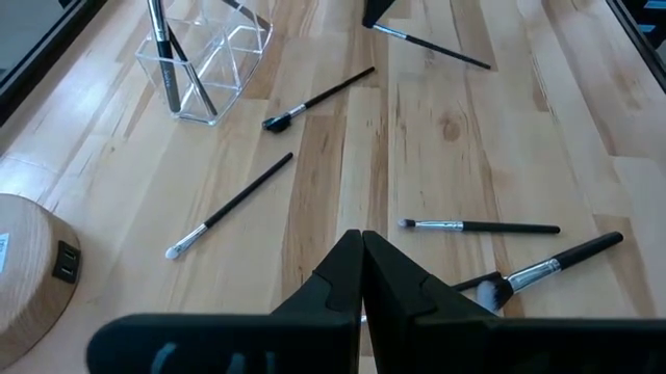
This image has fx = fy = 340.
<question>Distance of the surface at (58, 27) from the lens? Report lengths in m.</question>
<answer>0.423 m.</answer>
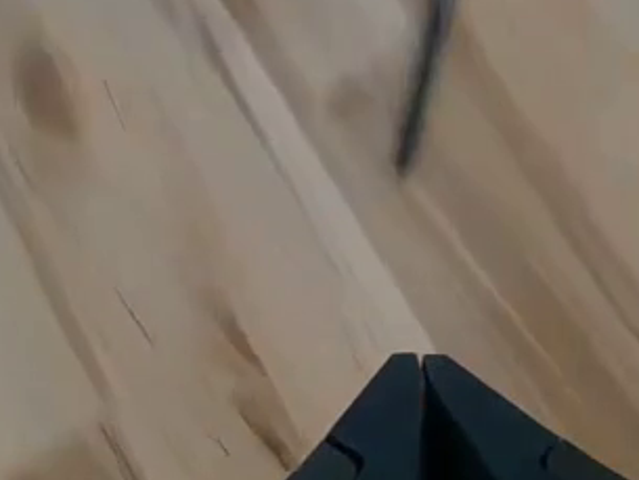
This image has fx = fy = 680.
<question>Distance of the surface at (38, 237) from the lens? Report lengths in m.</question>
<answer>0.219 m.</answer>
